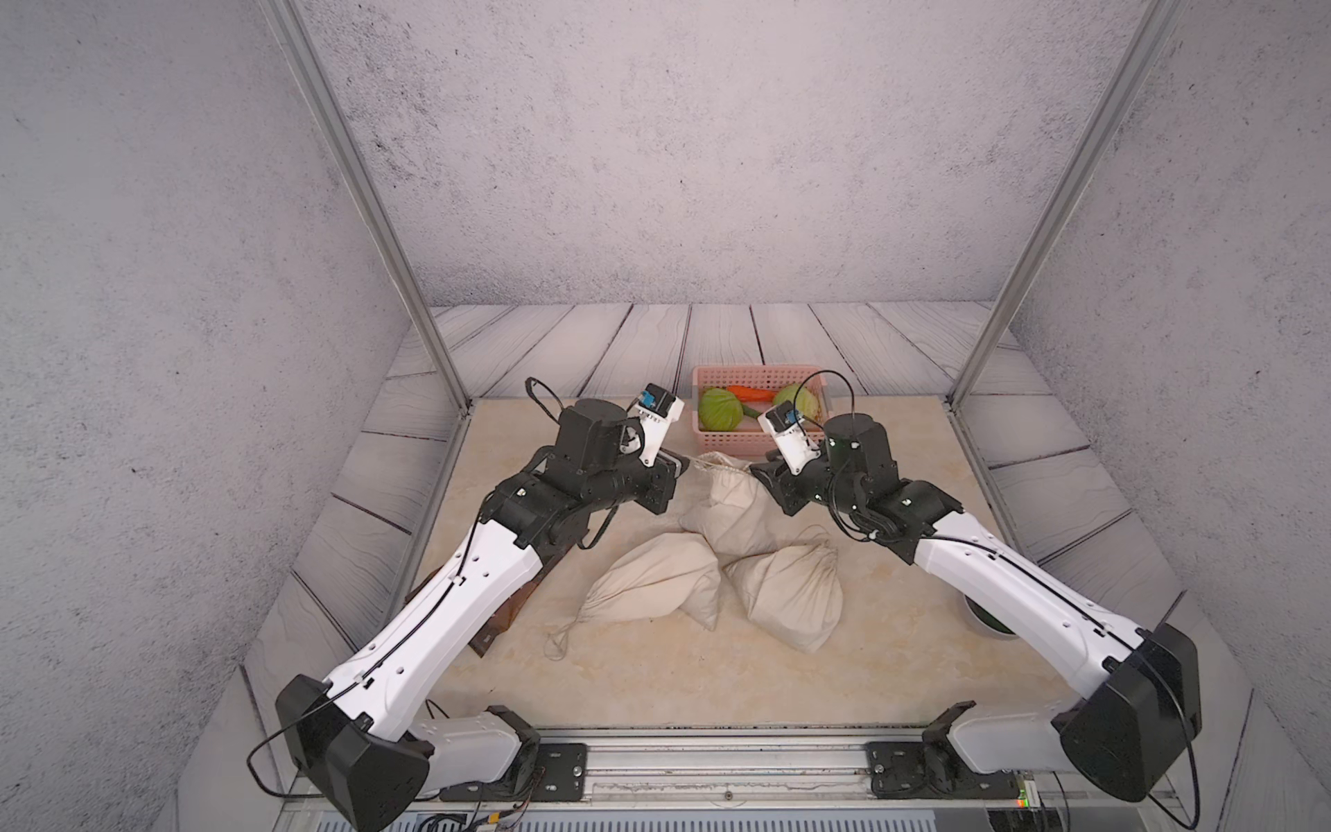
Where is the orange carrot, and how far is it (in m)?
(742, 392), 1.231 m
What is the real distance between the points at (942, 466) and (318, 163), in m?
1.248
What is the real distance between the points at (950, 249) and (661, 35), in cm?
63.0
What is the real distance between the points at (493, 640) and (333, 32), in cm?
93.4
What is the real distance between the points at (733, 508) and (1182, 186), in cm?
75.4
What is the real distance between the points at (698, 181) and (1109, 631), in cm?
82.8
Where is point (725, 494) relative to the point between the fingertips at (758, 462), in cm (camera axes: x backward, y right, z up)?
0.8, -5.0, -4.7
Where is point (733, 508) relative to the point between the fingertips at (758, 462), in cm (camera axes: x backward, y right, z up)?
-1.2, -3.6, -7.2
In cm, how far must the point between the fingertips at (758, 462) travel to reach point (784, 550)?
17.7
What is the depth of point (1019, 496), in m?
1.069
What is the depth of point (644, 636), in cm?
87.8
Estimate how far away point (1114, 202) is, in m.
0.817
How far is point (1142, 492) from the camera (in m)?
0.775
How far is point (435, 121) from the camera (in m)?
0.828
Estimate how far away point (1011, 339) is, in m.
1.078
